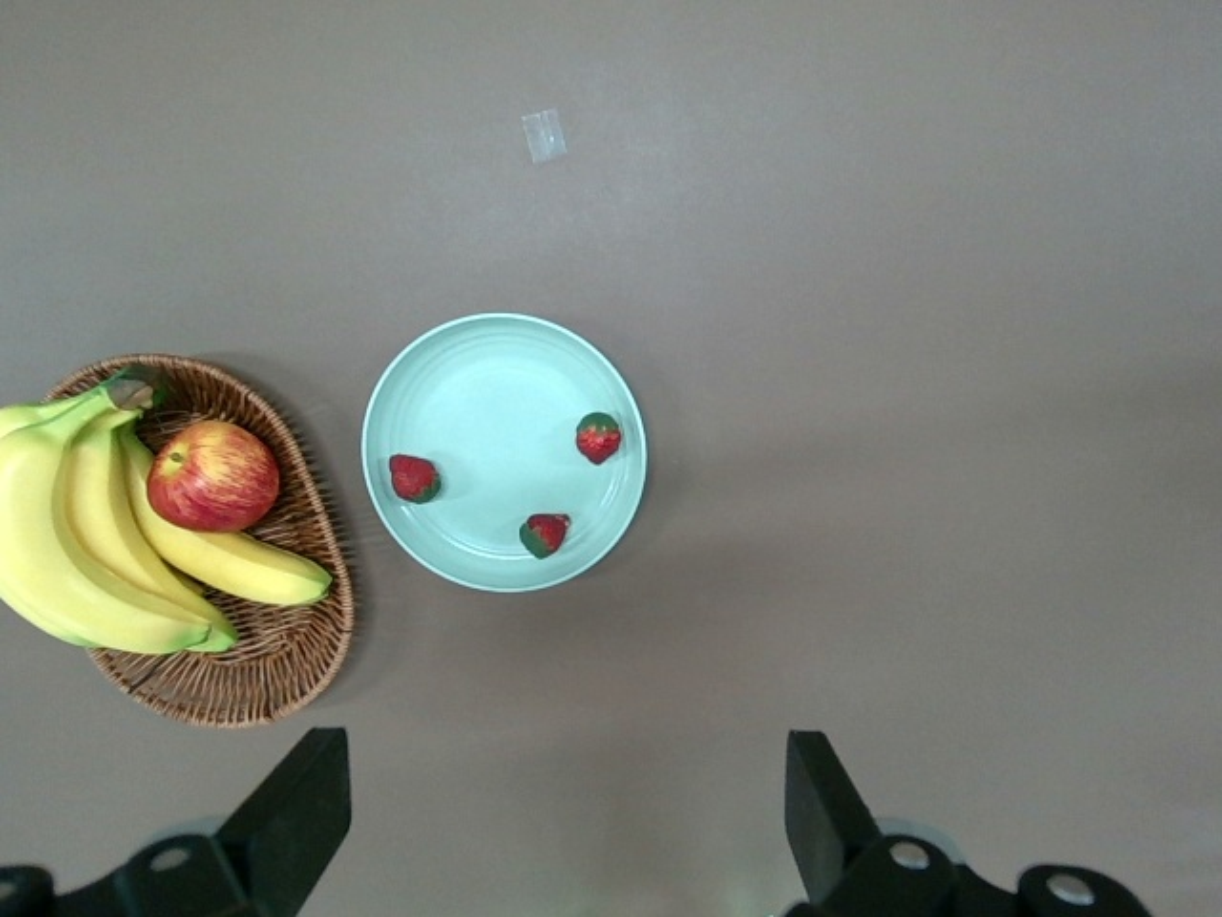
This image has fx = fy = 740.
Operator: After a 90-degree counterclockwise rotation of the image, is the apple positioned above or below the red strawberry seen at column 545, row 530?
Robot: below
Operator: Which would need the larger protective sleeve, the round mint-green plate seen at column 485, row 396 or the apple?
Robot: the round mint-green plate
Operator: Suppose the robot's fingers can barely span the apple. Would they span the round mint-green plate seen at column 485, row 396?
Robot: no
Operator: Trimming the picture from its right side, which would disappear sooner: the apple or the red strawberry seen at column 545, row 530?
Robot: the red strawberry
